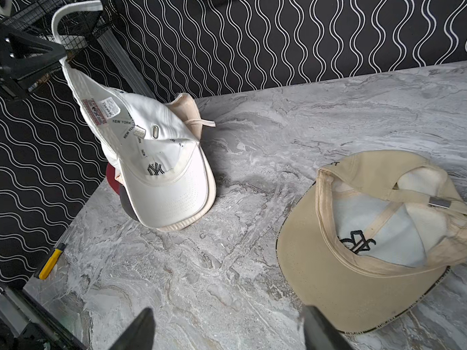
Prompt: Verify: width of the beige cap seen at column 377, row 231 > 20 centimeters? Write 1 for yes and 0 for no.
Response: 1

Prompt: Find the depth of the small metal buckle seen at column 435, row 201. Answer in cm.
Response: 30.0

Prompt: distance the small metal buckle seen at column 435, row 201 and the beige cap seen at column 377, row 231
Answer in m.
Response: 0.079

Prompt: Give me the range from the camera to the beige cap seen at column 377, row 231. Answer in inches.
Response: 13.5

